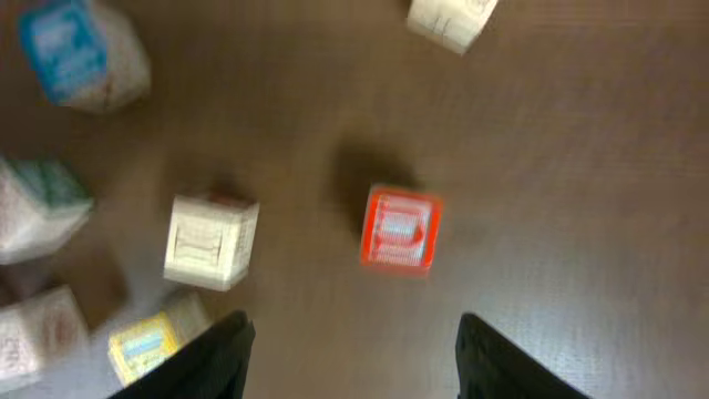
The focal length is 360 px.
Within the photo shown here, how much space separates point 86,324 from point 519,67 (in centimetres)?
26.2

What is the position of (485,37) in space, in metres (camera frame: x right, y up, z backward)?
(0.065, 0.078, -0.173)

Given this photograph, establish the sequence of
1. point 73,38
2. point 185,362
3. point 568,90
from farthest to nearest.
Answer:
point 568,90
point 73,38
point 185,362

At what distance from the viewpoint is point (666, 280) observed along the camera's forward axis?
7.07 inches

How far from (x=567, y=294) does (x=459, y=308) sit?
0.056 metres

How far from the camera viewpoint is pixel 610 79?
0.173m

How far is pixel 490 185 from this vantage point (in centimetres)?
17.9

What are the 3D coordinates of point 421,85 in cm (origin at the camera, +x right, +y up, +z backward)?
(3.5, 5.5, -17.6)

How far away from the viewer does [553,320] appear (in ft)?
0.602

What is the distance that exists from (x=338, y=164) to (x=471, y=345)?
4.55 inches

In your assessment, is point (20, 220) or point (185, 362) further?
point (20, 220)

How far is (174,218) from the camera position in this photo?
156 millimetres

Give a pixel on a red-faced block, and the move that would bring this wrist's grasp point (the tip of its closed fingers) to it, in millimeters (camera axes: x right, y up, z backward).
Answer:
[399,228], offset (20, 22, -57)

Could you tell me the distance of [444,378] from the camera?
0.617ft

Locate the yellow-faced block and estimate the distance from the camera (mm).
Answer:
(150, 344), 161 mm

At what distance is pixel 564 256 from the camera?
181 mm

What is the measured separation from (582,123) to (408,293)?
12.0 cm

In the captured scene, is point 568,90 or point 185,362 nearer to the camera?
point 185,362

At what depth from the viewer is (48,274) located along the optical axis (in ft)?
0.631
